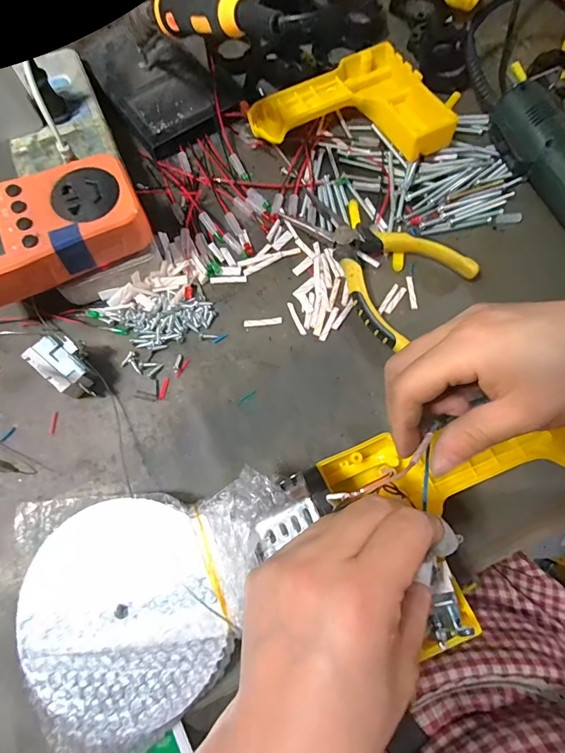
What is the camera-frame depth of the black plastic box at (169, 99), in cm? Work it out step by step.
Edges: (111, 25), (202, 135)
Real span parallel to the image plane: about 12.6 cm
Apparent span = sqrt((202 - 111)^2 + (135 - 25)^2) = 143 px
Focal length: about 390 px
Distance from the camera = focal length * real span / apparent span = 390 * 12.6 / 143 = 34.4 cm
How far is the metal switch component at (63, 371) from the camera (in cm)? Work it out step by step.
Edges: (37, 341), (96, 395)
Real span parallel to the image plane: about 5.4 cm
Apparent span = sqrt((96 - 37)^2 + (395 - 341)^2) = 80 px
Distance from the camera = focal length * real span / apparent span = 390 * 5.4 / 80 = 26.3 cm
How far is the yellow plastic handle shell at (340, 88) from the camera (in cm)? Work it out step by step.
Edges: (271, 144), (418, 71)
Real span parallel to the image plane: about 14.4 cm
Apparent span = sqrt((418 - 271)^2 + (144 - 71)^2) = 164 px
Distance from the camera = focal length * real span / apparent span = 390 * 14.4 / 164 = 34.2 cm
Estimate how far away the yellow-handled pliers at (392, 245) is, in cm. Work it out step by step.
Edges: (280, 211), (407, 344)
Real span parallel to the image plane: about 14.3 cm
Apparent span = sqrt((407 - 280)^2 + (344 - 211)^2) = 184 px
Distance from the camera = focal length * real span / apparent span = 390 * 14.3 / 184 = 30.3 cm
